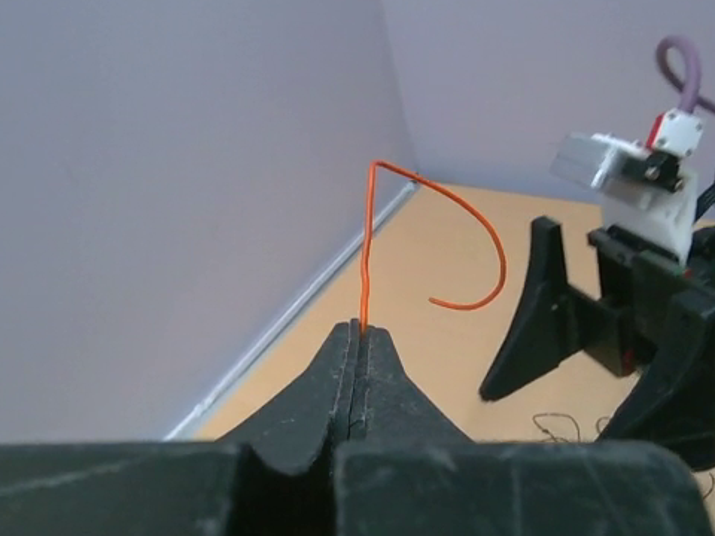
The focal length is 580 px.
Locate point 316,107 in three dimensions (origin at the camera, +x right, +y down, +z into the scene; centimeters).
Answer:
(-5.6, -22.1, 81.0)

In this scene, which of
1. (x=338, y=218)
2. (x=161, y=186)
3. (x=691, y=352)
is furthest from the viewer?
(x=338, y=218)

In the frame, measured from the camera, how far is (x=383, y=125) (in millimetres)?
939

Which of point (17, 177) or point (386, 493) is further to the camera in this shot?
point (17, 177)

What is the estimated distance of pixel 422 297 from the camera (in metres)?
0.797

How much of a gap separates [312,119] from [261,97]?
0.097 m

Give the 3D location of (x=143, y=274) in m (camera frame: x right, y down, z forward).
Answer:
(-0.235, 0.007, 0.653)

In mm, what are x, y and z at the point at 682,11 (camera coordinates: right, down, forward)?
(376, -297, 652)

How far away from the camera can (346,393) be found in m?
0.097

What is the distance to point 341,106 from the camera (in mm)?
849

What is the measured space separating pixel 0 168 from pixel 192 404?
36.2 centimetres

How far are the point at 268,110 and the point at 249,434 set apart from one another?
0.704 meters

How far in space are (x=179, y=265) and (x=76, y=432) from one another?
0.208 m

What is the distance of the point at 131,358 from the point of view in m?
0.664

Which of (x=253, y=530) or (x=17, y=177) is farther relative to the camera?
(x=17, y=177)

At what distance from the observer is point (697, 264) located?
0.992 ft

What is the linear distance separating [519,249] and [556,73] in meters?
0.246

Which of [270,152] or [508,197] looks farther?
[508,197]

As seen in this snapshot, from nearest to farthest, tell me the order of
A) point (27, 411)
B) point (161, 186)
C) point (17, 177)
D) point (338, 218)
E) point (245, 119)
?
point (17, 177) → point (27, 411) → point (161, 186) → point (245, 119) → point (338, 218)

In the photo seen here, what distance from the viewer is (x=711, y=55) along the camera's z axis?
2.176 ft

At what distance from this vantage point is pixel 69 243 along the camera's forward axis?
1.897 ft

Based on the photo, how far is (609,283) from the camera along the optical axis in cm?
33.9

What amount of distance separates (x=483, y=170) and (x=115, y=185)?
583 mm
